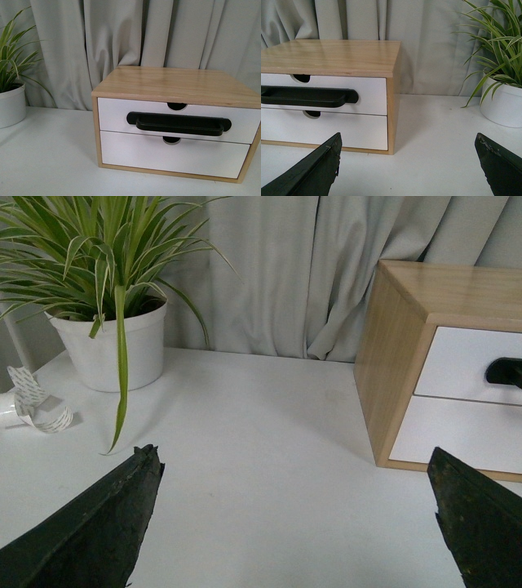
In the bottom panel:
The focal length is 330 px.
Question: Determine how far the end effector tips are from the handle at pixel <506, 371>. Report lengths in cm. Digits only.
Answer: 32.0

